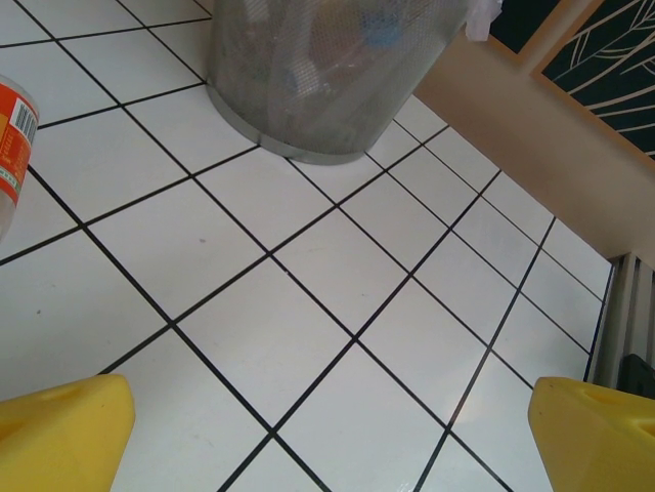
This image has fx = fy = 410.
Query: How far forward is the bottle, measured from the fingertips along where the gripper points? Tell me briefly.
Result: 8.2 inches forward.
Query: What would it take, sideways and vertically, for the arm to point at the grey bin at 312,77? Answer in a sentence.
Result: Shift it 0.5 inches to the left and 2.0 inches up.
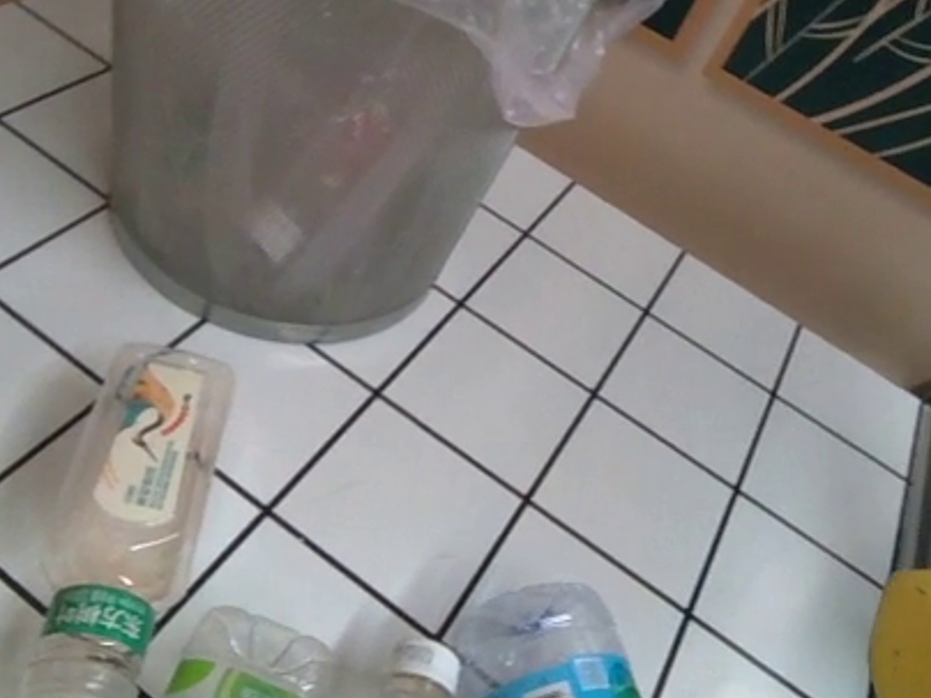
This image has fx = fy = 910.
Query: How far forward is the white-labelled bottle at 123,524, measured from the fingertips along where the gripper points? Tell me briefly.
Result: 8.1 inches forward.
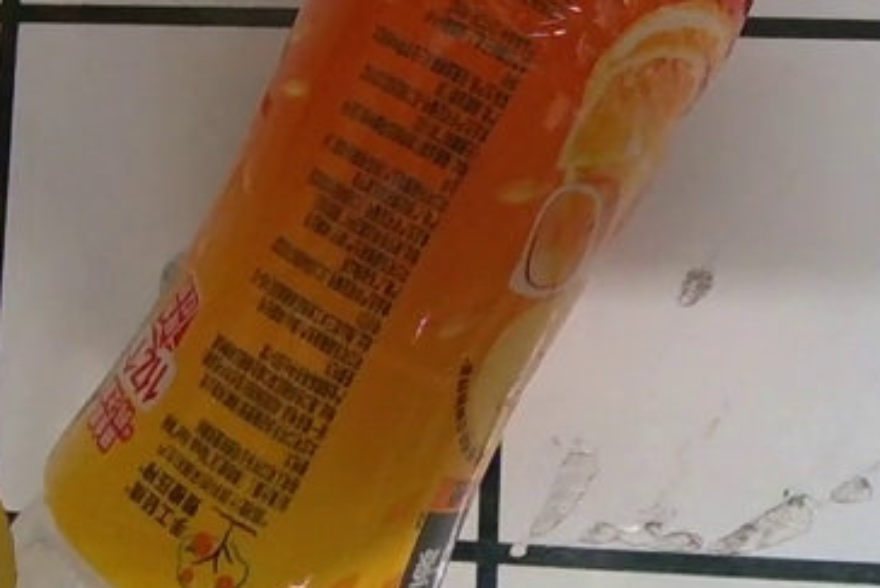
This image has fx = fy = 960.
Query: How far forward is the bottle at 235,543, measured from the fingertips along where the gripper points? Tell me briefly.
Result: 0.8 inches forward.
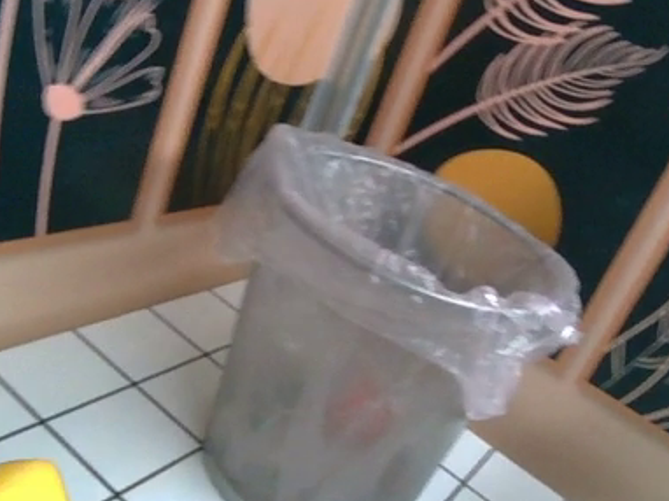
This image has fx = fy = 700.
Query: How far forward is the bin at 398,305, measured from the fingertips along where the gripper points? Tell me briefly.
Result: 13.0 inches forward.
